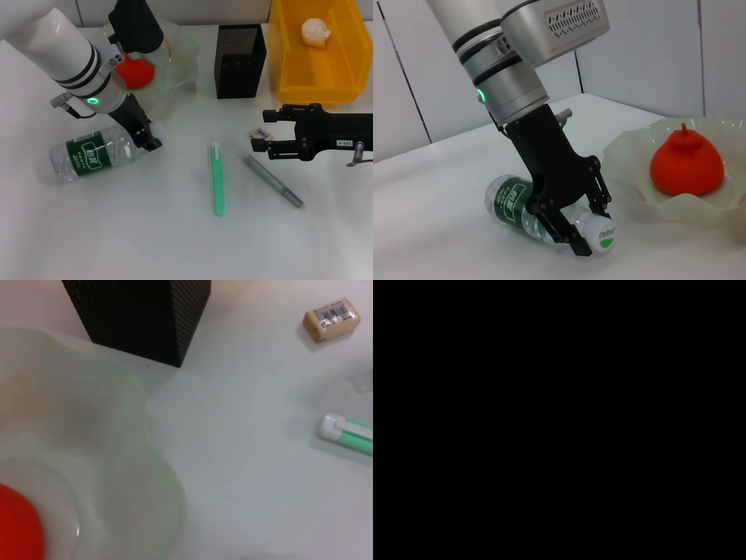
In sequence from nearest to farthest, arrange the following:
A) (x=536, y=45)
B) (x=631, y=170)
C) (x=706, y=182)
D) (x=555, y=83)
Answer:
1. (x=536, y=45)
2. (x=706, y=182)
3. (x=631, y=170)
4. (x=555, y=83)

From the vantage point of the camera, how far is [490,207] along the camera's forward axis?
0.441 m

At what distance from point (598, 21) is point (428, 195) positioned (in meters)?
0.443

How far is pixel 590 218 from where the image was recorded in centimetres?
36.0

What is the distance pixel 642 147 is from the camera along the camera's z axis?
509 millimetres

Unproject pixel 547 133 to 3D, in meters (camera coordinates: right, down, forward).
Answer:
(-0.015, -0.007, 0.318)

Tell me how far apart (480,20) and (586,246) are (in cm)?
23.2

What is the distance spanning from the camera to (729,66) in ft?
1.737

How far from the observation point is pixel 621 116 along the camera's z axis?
0.746 meters

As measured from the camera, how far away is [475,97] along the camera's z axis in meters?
0.881

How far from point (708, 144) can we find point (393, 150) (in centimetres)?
70.8

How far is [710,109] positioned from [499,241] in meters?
0.401

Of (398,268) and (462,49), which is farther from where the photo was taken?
(398,268)

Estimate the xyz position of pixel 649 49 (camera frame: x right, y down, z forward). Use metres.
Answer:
(0.163, -0.174, 0.674)

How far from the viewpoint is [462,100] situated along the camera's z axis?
87.2 cm

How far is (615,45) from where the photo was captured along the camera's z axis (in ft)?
2.521

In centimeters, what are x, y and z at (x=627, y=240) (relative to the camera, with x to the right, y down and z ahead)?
(7.0, 10.9, 38.6)

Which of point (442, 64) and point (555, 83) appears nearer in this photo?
point (442, 64)

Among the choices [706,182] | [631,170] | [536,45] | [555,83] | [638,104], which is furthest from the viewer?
[555,83]

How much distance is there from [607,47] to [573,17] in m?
0.550

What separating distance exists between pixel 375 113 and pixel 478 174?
0.348 metres

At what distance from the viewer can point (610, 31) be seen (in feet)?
2.527

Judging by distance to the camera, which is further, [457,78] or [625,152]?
[457,78]
